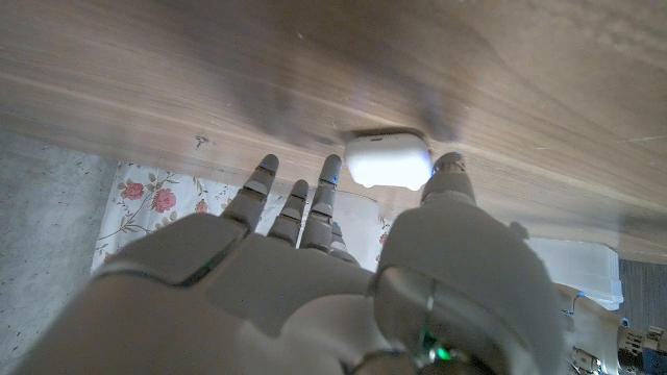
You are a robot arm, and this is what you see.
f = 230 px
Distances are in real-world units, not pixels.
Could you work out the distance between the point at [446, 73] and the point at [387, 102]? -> 1.3 inches
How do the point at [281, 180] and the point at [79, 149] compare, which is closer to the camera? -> the point at [281, 180]
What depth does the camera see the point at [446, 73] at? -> 3.7 inches
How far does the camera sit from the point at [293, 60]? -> 4.1 inches
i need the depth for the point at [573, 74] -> 3.2 inches
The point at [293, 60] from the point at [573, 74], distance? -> 4.2 inches
